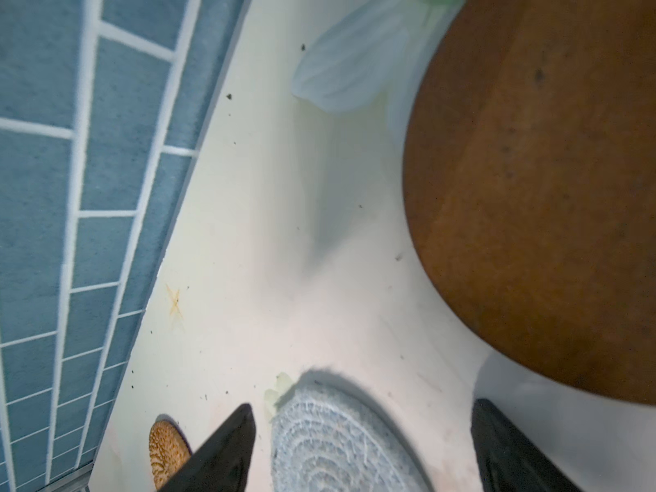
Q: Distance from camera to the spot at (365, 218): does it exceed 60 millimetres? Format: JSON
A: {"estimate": true}
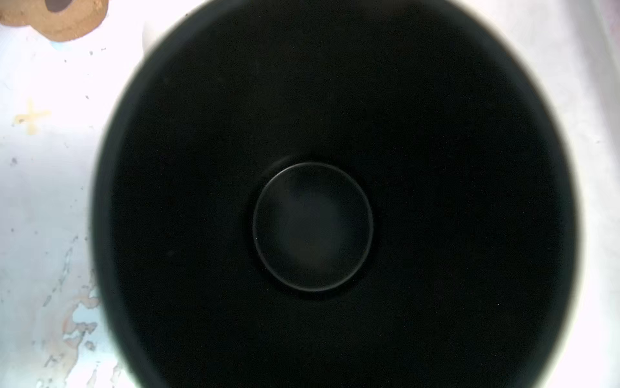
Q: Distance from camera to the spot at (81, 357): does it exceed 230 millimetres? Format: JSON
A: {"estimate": false}
